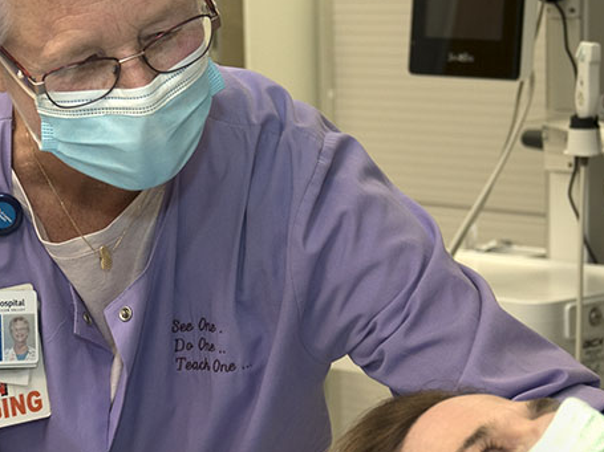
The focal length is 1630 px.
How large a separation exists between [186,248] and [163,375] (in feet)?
0.40

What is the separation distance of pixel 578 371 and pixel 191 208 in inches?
15.2

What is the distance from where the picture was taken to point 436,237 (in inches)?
60.2

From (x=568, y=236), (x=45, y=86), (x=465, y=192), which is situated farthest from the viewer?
(x=465, y=192)

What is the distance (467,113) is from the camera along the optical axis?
3.29 metres

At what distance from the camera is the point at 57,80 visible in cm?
140

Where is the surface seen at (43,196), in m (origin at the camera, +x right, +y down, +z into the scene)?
(-0.24, -0.03, 1.50)

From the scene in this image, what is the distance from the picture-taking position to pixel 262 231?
1521 mm

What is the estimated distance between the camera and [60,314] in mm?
1478

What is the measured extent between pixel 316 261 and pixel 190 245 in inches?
4.7

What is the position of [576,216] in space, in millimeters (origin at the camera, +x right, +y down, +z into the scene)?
(414, -14, 2453)

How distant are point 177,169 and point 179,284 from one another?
0.12 meters

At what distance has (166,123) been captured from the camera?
4.62ft

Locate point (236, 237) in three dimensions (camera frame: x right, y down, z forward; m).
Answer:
(-0.06, 0.01, 1.52)

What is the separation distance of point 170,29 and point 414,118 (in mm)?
2031

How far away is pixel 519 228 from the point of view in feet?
10.6

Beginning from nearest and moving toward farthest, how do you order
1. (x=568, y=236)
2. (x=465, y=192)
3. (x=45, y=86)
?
(x=45, y=86)
(x=568, y=236)
(x=465, y=192)

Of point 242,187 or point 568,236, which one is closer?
point 242,187

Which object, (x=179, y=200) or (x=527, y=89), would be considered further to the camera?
(x=527, y=89)

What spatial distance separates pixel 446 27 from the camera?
260 centimetres

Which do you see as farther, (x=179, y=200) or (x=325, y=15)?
(x=325, y=15)

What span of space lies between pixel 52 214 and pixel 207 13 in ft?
0.78

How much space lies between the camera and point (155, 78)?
140 cm
